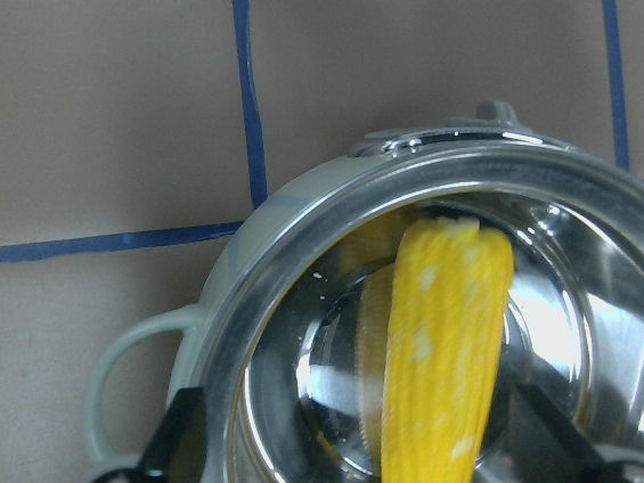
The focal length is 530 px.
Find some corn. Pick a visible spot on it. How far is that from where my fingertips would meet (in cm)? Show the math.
Where the fingertips would meet: at (353, 400), depth ≈ 16.0 cm
Corn: at (453, 275), depth ≈ 23.0 cm
Ahead = object depth - fingertip depth = 23.0 - 16.0 = 7.0 cm
Right of the fingertips ≈ 4.8 cm
Down from the fingertips ≈ -2.9 cm
Straight-line distance = √(ahead² + right² + down²) = √(7.0² + 4.8² + (-2.9)²) = 9.0 cm
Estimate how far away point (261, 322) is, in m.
0.20
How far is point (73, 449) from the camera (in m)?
0.31
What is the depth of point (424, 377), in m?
0.24
